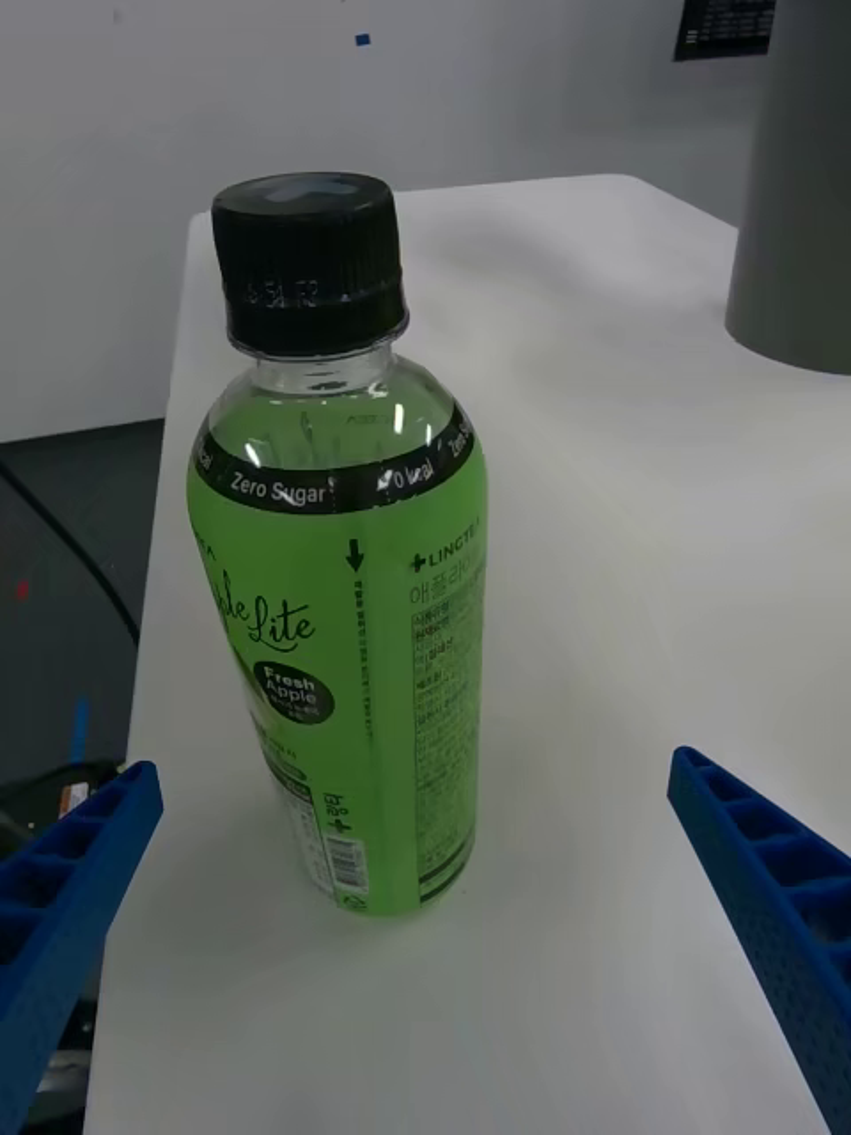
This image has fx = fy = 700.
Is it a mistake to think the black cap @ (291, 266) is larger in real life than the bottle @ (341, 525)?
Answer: yes
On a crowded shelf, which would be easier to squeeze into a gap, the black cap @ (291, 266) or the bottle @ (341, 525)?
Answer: the black cap
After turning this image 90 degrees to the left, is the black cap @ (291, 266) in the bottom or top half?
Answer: bottom
